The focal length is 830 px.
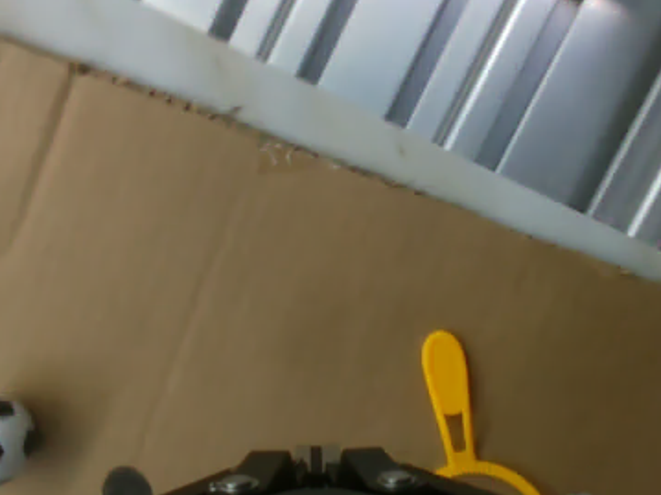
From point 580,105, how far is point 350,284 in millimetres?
115

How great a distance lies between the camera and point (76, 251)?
0.34 metres

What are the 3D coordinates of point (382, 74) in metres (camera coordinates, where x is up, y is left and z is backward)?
(0.069, -0.021, -0.331)

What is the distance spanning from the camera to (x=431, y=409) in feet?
1.09

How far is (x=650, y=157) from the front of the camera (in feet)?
1.07

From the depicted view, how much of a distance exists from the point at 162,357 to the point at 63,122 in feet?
0.34

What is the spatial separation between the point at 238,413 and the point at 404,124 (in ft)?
0.44

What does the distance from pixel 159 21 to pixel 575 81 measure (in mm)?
167

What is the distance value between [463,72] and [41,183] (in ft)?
0.57

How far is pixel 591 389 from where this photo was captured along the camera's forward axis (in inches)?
12.87

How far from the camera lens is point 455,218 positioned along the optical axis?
326mm

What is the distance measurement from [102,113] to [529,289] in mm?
183

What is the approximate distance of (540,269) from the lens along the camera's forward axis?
1.066ft

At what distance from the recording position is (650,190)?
12.90 inches

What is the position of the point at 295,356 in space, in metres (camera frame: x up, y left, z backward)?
(-0.044, 0.014, -0.334)

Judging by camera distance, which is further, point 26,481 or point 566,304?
point 26,481

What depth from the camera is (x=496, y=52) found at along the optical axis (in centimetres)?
32.7

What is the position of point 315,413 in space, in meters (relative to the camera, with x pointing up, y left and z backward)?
(-0.066, 0.006, -0.335)

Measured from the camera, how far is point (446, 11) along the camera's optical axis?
1.074ft
